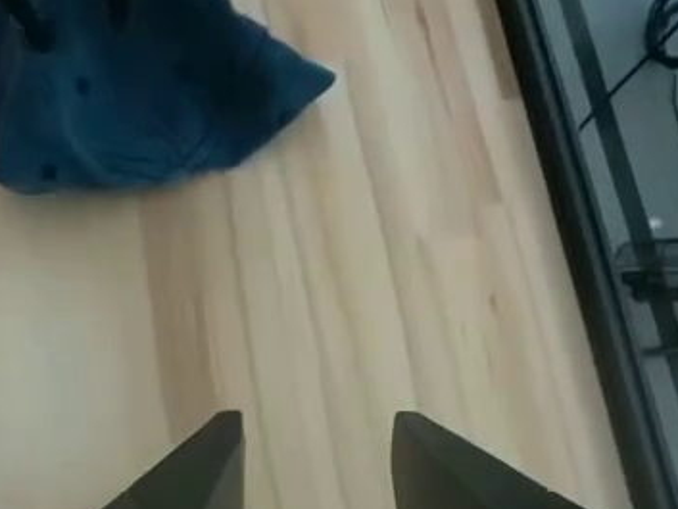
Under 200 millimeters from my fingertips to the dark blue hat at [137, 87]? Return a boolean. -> False
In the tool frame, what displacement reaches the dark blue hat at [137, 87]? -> Left: 82 millimeters, up: 61 millimeters, forward: 262 millimeters
